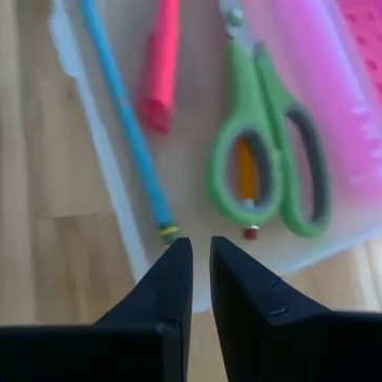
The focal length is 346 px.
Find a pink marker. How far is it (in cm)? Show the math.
Pixel: (161, 57)
Endpoints: (144, 64), (176, 67)
Size in the image = sqrt((176 - 144)^2 + (67 - 64)^2) = 32 px
Actual size: about 1.6 cm
Depth = focal length * actual size / size in the image = 346 * 1.6 / 32 = 17.3 cm
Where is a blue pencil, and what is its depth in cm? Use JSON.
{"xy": [128, 118], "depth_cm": 16.1}
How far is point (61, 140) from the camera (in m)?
0.155
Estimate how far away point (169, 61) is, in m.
0.167
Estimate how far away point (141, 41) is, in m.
0.176
